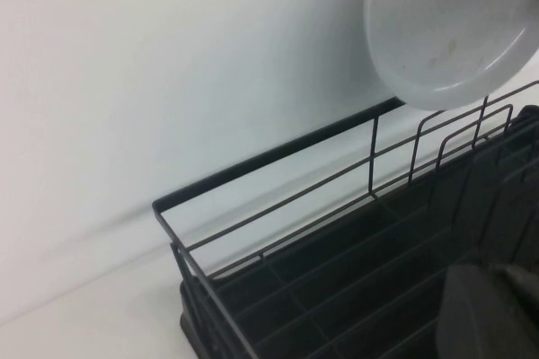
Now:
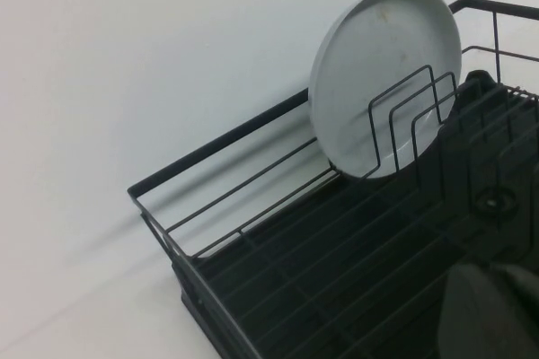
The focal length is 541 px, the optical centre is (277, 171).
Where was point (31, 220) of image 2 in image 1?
[13, 210]
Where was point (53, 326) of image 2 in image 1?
[16, 329]
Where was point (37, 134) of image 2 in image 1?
[42, 110]
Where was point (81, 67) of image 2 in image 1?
[115, 35]
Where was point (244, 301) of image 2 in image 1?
[264, 348]
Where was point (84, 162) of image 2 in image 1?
[93, 149]
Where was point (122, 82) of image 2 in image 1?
[160, 59]
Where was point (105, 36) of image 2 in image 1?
[154, 0]
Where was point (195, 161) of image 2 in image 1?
[235, 176]
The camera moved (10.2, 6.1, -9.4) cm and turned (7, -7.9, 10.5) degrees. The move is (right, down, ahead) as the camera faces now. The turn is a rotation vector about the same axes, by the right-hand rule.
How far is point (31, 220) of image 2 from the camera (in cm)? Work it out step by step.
Same point in image 1: (13, 210)
Lens distortion: small
Without the rotation = (13, 210) rotated by (-7, 7.9, -10.5) degrees = (112, 313)
Parallax in y = 313 - 220 = 93 px
Pixels from centre = 313 - 171 = 142 px
Depth = (focal length * move down - pixels from centre * move ahead) / parallax = (541 * 6.1 - 142 * (-9.4)) / 93 = (3300.1 - (-1334.8)) / 93 = 4634.9 / 93 = 49.8 cm
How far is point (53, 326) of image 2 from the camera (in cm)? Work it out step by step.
Same point in image 1: (16, 329)
Lens distortion: small
Without the rotation = (16, 329) rotated by (-7, 7.9, -10.5) degrees = (131, 432)
Parallax in y = 432 - 326 = 106 px
Pixels from centre = 432 - 171 = 261 px
Depth = (focal length * move down - pixels from centre * move ahead) / parallax = (541 * 6.1 - 261 * (-9.4)) / 106 = (3300.1 - (-2453.4)) / 106 = 5753.5 / 106 = 54.3 cm
